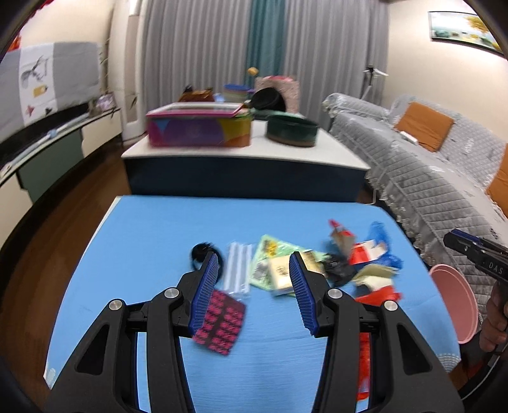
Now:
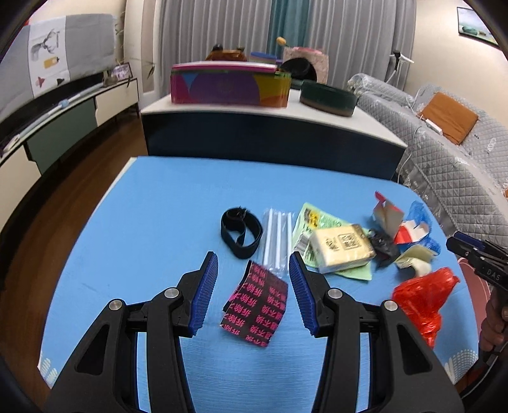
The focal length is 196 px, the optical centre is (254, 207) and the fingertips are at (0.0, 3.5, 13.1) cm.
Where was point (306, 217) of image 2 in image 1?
[264, 248]
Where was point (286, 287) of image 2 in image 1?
[243, 307]
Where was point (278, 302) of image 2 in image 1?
[236, 319]
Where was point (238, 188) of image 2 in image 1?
[206, 224]
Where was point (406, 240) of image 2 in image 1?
[364, 260]
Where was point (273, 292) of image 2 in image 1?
[231, 311]
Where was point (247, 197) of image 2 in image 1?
[214, 232]
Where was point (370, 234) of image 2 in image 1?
[325, 258]
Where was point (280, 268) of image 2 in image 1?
[239, 292]
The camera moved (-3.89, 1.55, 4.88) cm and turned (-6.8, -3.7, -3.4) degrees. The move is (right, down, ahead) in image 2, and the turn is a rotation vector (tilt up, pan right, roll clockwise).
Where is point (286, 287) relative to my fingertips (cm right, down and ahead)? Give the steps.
Same point in image 1: (243, 307)
Lens distortion: too large to triangulate
Depth ~ 19.4 cm
Right of the camera ~ 3.4 cm
Down from the camera ~ 8.5 cm
From the fingertips = (right, down, depth) - fingertips = (3.4, 8.5, 19.4) - (0.0, 3.5, 13.1) = (3.4, 5.0, 6.3) cm
Is that point where the fingertips would close? no
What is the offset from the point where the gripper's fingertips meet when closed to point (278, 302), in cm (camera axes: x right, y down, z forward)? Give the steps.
Same point in image 1: (236, 319)
Lens distortion: too large to triangulate
Depth ~ 17.1 cm
Right of the camera ~ 2.4 cm
Down from the camera ~ 9.2 cm
From the fingertips = (right, down, depth) - fingertips = (2.4, 9.2, 17.1) - (0.0, 3.5, 13.1) = (2.4, 5.7, 4.0) cm
Is that point where the fingertips would close? no
